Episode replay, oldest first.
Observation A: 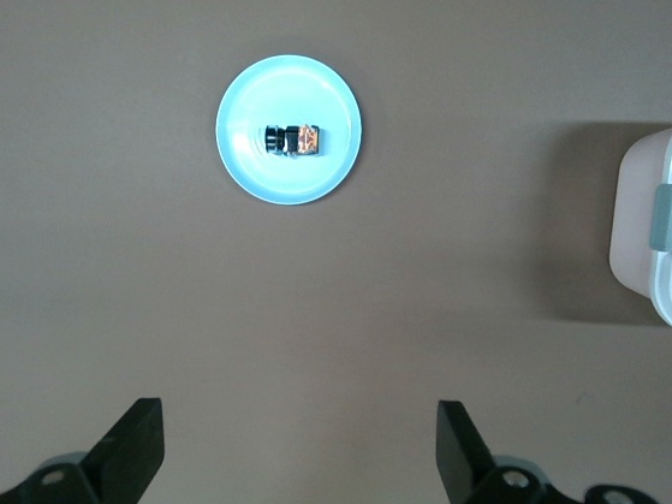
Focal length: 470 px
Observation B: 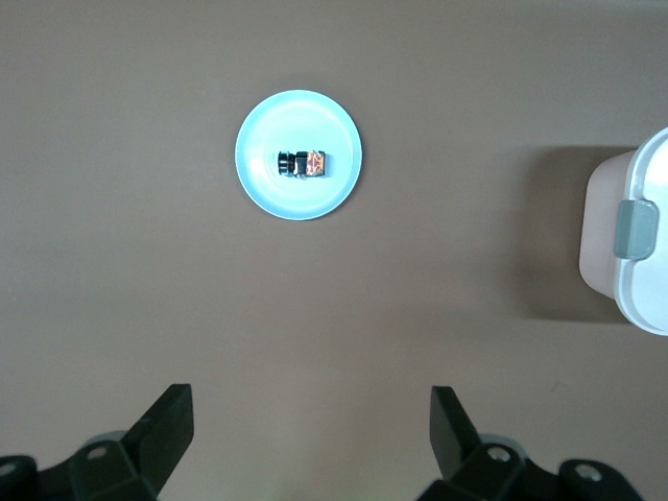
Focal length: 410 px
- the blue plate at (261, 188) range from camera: 23.8 in.
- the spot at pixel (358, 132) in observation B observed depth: 23.4 in.
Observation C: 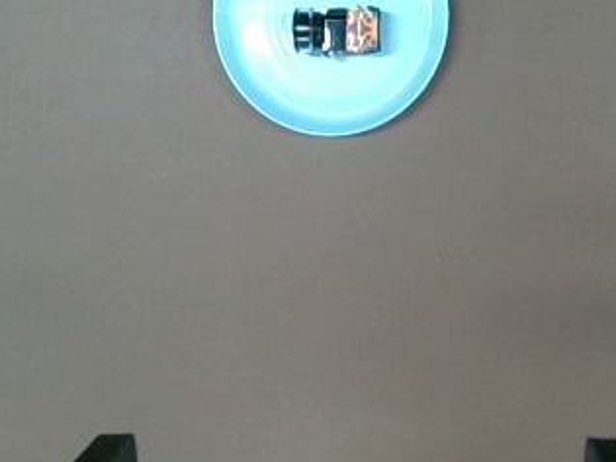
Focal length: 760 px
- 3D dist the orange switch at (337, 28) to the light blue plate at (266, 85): 3.0 in.
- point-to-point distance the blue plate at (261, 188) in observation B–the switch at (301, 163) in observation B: 2.9 in.
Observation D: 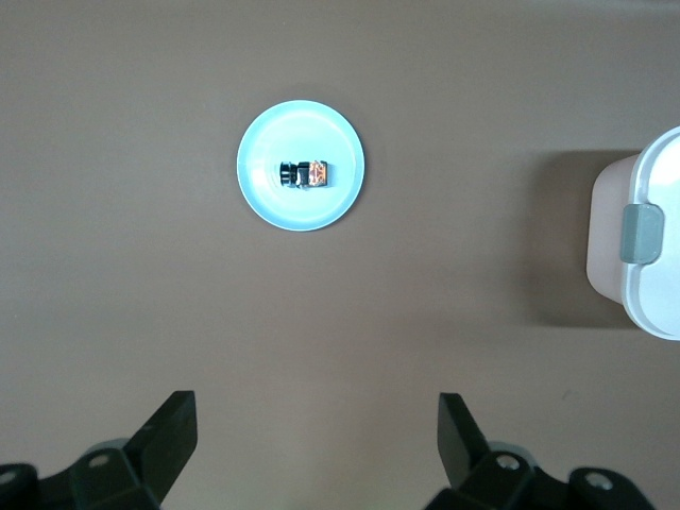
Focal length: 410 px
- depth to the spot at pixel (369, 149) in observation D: 23.7 in.
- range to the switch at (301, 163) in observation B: 22.7 in.
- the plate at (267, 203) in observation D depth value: 24.1 in.
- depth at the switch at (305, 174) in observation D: 23.0 in.
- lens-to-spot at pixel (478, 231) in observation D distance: 23.8 in.
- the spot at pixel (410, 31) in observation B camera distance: 22.5 in.
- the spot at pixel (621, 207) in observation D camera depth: 19.1 in.
